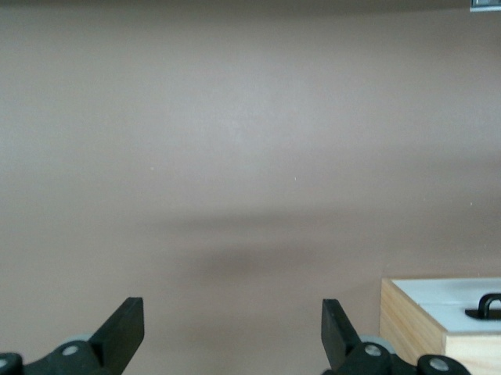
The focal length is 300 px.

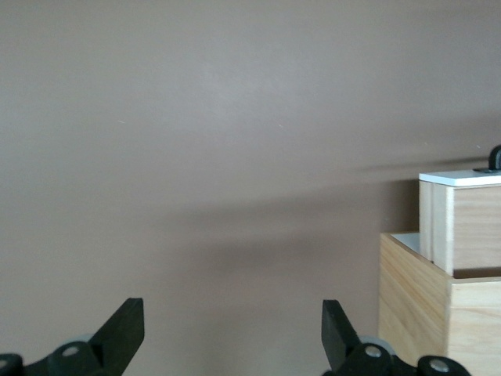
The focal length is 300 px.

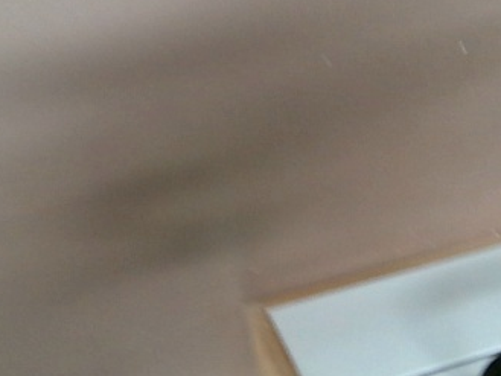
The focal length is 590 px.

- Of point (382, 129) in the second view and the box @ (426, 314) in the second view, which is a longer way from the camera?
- Point (382, 129) in the second view
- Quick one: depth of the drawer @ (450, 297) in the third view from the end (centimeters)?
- 52.1 cm
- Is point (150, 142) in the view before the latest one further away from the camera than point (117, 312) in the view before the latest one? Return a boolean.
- True
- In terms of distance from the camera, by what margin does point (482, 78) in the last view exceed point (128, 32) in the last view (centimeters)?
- 7.3 cm
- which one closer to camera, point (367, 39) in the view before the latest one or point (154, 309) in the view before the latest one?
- Point (367, 39) in the view before the latest one
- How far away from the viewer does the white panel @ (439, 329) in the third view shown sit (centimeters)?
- 37.5 cm
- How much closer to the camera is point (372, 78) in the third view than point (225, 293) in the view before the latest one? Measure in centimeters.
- 19.4 cm
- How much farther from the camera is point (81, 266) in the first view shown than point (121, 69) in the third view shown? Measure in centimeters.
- 26.0 cm
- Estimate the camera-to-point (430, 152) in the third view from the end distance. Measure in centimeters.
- 58.3 cm
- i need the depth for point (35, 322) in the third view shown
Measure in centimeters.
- 39.1 cm
